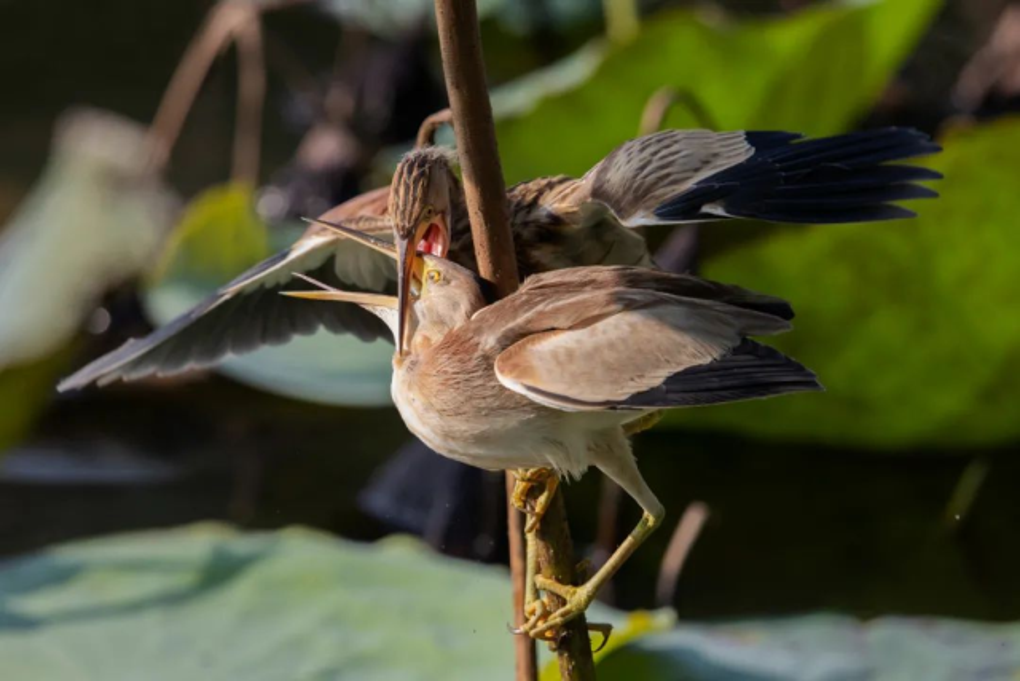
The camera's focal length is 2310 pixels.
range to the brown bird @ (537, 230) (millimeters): 1143
